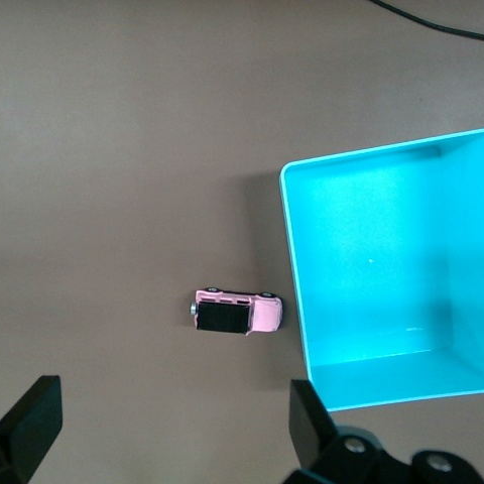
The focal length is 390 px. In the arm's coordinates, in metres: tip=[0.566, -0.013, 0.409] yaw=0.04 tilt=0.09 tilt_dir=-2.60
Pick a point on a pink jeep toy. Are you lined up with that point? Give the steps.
Pink jeep toy: at (228, 312)
Going straight down, the gripper lands at: (215, 242)
Offset right in the image ≈ 0.017 m
Offset up in the image ≈ -0.092 m
Image right, in the arm's axes = (cos(yaw), sin(yaw)) = (cos(0.04), sin(0.04)) = (0.999, 0.040)
Image up, in the arm's axes = (-sin(yaw), cos(yaw)) = (-0.040, 0.999)
Move = offset right * image right + offset up * image up = 0.017 * (0.999, 0.040) + (-0.092) * (-0.040, 0.999) = (0.021, -0.091) m
Target = tip + move = (0.566, -0.013) + (0.021, -0.091) = (0.587, -0.104) m
Length of the move = sqrt(0.021^2 + (-0.091)^2) = 0.093 m
Lined up (within 0.02 m)? 0.093 >= 0.02, so no
